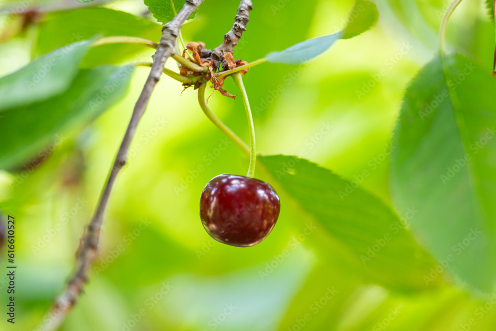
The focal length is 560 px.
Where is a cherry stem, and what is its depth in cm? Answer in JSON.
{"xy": [250, 124], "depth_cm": 13.8}
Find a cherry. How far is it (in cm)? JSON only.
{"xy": [238, 209], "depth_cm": 13.3}
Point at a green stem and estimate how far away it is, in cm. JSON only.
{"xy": [149, 44], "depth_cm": 14.0}
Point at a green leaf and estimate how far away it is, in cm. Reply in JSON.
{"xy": [353, 222], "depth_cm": 15.4}
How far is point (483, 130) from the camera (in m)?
0.14
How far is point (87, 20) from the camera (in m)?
0.19
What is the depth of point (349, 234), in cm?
15.7
